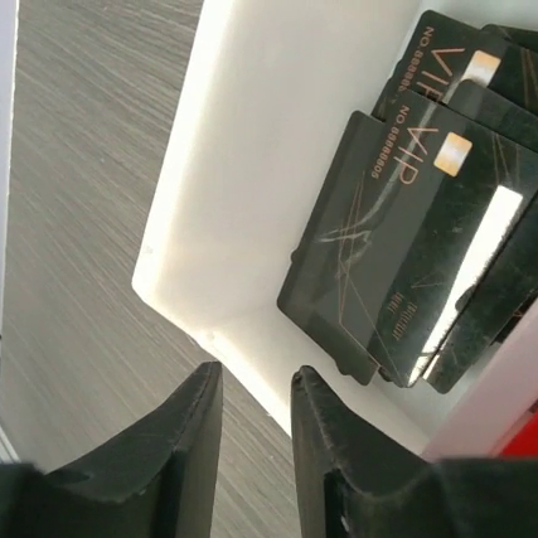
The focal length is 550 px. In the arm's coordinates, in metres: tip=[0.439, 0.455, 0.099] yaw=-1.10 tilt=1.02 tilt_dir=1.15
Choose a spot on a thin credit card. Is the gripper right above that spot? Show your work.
Thin credit card: at (454, 53)
Where the gripper would land: (384, 340)
Offset right in the image ≈ 0.025 m
Offset up in the image ≈ 0.089 m
Image right, in the arm's axes = (cos(yaw), sin(yaw)) = (cos(-1.10), sin(-1.10)) = (0.454, -0.891)
Image up, in the arm's axes = (-sin(yaw), cos(yaw)) = (0.891, 0.454)
Move = offset right × image right + offset up × image up = 0.025 × (0.454, -0.891) + 0.089 × (0.891, 0.454) = (0.091, 0.018) m
New position = tip + move = (0.439, 0.455) + (0.091, 0.018) = (0.530, 0.473) m
Distance to move = √(0.091² + 0.018²) = 0.093 m
Lined up (within 0.02 m)? 0.093 ≥ 0.02, so no
